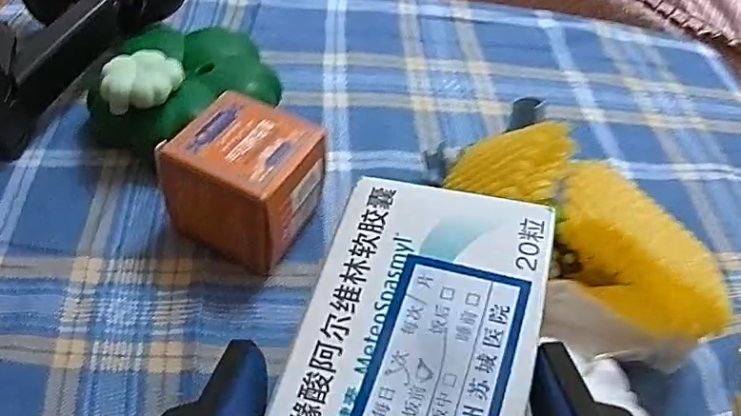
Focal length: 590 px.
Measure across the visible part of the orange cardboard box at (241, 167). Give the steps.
Actual size: about 5.9 cm
Opposite edges: (202, 242), (274, 107)
Size in the image = sqrt((274 - 202)^2 + (242 - 107)^2) = 153 px
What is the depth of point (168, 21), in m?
0.331
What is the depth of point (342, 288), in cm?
11.9
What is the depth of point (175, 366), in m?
0.191
